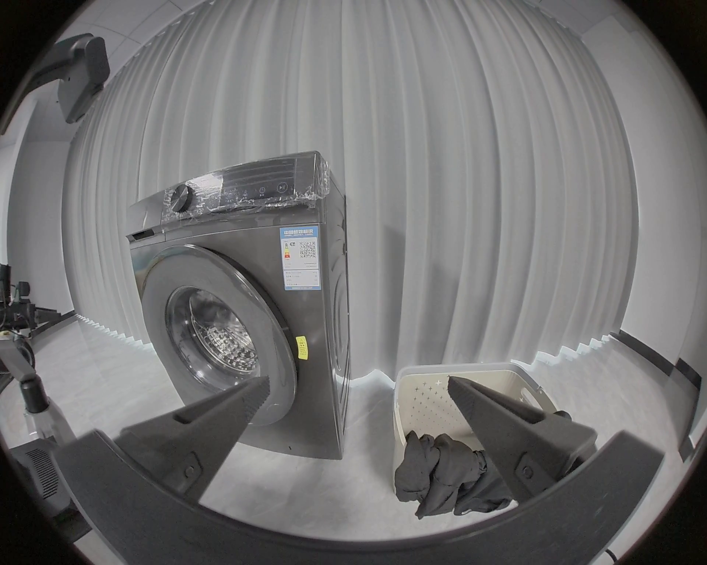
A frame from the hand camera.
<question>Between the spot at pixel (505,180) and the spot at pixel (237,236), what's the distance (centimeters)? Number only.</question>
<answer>93.5</answer>
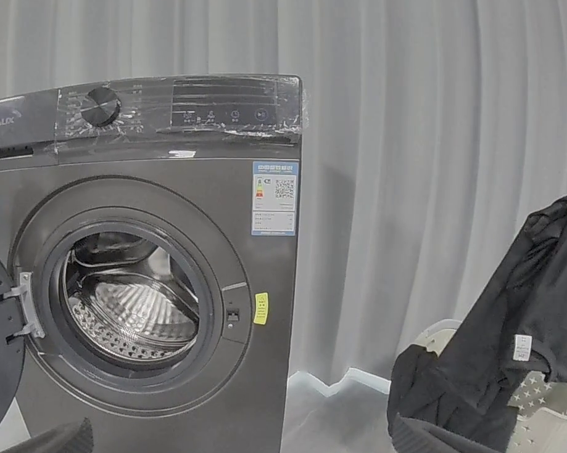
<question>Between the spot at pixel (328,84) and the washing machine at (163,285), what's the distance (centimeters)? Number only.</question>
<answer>72.4</answer>
